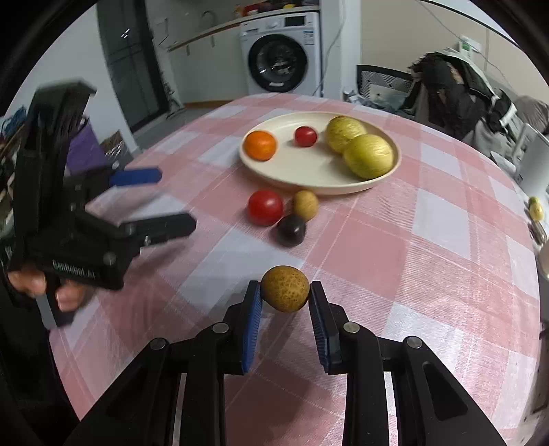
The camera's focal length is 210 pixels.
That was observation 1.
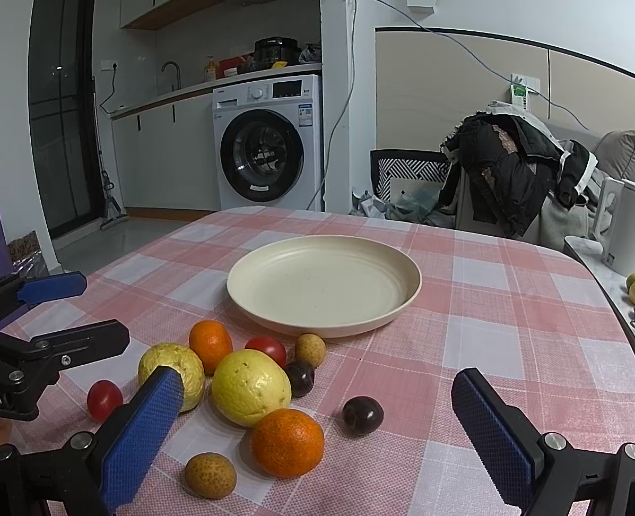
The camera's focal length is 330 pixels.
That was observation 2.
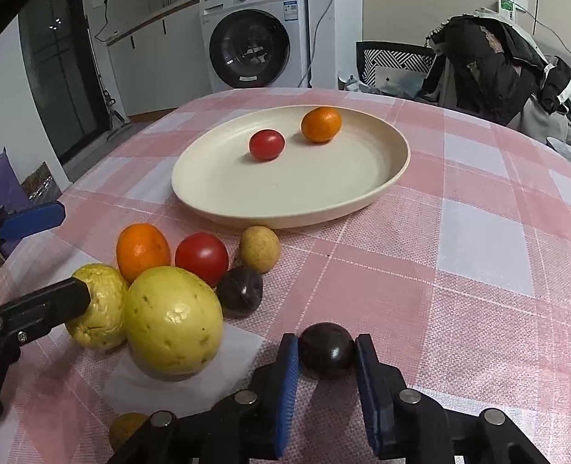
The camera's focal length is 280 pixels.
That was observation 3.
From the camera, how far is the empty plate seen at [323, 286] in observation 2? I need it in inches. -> 13.8 inches.
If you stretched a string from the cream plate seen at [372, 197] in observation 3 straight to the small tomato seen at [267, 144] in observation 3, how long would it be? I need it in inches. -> 4.7 inches.
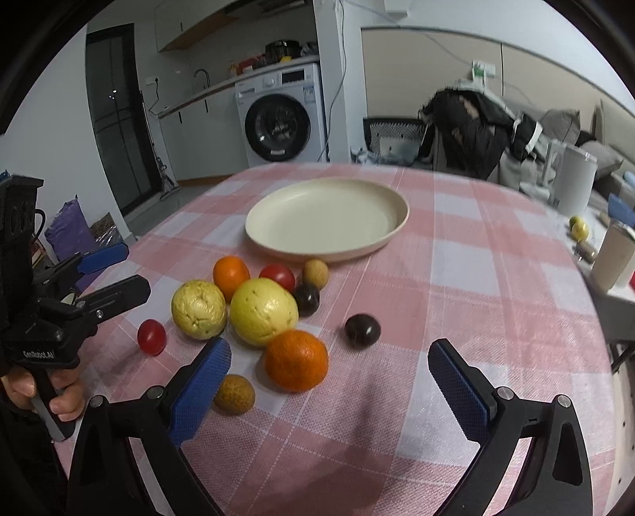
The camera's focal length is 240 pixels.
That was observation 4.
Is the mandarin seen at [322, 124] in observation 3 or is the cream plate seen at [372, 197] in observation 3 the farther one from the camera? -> The mandarin.
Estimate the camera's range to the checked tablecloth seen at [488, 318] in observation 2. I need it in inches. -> 11.4 inches.
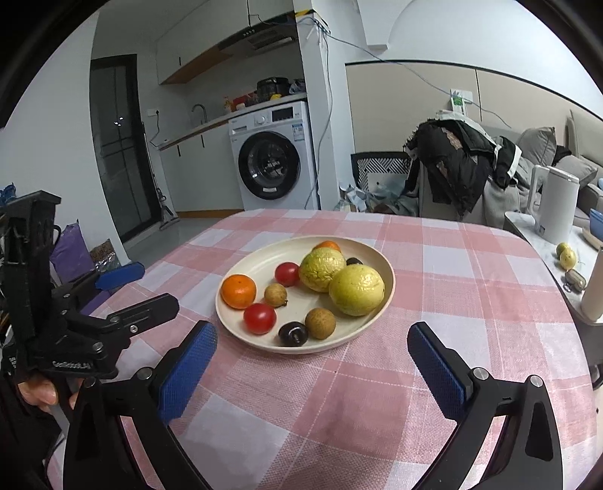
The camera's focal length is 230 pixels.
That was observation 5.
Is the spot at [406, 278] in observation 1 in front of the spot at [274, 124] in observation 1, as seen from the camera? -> Yes.
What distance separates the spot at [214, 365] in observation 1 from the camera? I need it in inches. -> 2.2 inches.
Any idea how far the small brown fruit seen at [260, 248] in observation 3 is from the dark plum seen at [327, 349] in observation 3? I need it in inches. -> 2.7 inches.
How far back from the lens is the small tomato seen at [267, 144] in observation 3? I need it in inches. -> 9.7 inches.
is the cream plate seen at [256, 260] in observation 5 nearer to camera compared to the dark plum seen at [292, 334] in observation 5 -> No.
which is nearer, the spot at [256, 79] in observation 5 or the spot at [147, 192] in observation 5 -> The spot at [256, 79] in observation 5.
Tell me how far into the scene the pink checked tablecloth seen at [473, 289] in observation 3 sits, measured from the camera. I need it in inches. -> 5.4 inches.
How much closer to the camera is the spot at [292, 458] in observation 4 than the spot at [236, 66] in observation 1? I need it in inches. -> 50.1 inches.
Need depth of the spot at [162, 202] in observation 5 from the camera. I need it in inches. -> 87.6 inches.
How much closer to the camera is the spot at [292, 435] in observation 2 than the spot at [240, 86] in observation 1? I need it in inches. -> 56.0 inches.
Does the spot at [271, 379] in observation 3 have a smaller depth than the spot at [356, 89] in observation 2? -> Yes.
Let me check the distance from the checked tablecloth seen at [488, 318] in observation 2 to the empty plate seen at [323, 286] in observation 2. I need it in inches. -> 7.0 inches.
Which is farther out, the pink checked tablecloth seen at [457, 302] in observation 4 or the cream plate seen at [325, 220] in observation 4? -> The cream plate.
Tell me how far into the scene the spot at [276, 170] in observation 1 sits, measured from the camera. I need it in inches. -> 9.4 inches.
